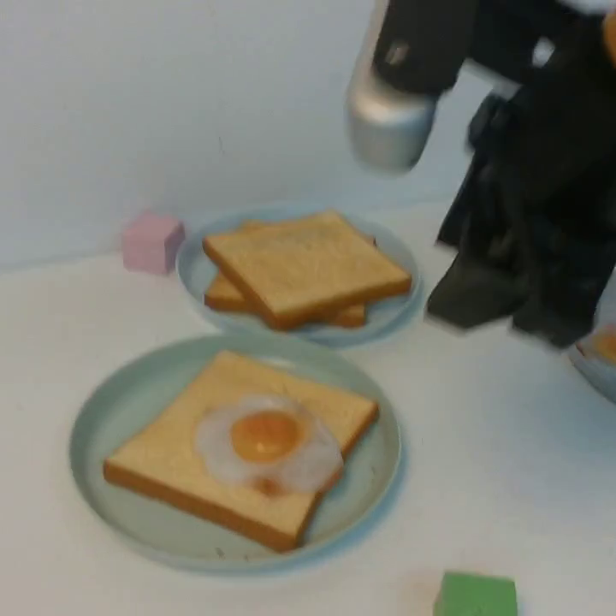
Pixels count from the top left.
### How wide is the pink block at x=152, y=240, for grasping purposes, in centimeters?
4.4

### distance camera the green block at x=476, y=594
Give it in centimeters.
37.5

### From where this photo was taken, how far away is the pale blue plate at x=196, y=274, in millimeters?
609

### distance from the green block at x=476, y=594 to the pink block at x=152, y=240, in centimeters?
36.9

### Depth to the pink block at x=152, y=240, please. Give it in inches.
23.5

